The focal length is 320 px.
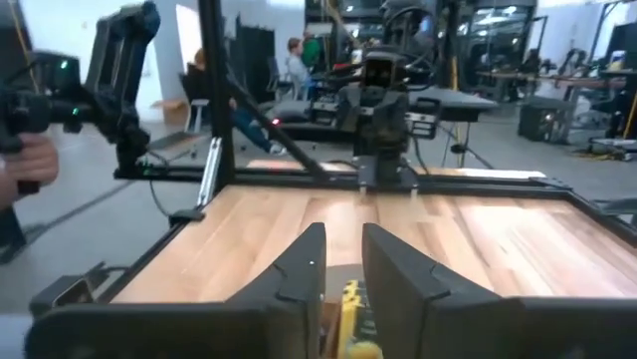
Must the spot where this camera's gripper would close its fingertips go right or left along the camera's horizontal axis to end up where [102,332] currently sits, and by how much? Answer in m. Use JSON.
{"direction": "left", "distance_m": 0.034}

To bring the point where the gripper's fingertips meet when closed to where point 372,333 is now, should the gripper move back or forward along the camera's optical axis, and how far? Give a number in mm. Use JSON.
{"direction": "forward", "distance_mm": 151}

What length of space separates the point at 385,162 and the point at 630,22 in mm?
5068

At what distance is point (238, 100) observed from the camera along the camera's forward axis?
668 millimetres

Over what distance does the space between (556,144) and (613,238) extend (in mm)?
4584

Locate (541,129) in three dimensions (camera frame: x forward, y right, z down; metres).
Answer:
(4.208, 2.977, -0.687)

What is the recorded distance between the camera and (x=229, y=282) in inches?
16.54

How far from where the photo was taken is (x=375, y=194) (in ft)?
2.249

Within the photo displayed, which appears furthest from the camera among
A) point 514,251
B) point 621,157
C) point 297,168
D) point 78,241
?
point 621,157

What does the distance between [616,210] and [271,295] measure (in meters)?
0.730

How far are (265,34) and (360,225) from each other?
4.860 meters

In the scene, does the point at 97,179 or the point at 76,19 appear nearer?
the point at 97,179

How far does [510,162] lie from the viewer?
3.560 meters

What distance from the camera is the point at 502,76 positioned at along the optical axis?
4.689 meters

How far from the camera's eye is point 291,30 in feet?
15.475

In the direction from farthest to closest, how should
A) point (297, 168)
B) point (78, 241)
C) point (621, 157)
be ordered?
point (621, 157)
point (78, 241)
point (297, 168)

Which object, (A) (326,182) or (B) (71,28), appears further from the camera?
(B) (71,28)

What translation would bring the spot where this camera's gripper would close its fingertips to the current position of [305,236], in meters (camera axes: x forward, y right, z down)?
(-0.018, -0.014, -0.003)

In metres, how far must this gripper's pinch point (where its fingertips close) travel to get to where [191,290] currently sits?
0.360

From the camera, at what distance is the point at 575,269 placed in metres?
0.445

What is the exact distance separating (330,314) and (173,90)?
568.4 cm

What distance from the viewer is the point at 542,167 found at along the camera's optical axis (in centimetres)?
338.0

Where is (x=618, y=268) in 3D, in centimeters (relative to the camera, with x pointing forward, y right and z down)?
(44.7, 42.3, 12.2)

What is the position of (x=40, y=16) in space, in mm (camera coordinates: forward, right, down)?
(3543, -3043, -1822)

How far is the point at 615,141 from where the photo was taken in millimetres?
3677

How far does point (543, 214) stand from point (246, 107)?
615mm

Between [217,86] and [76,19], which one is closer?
[217,86]
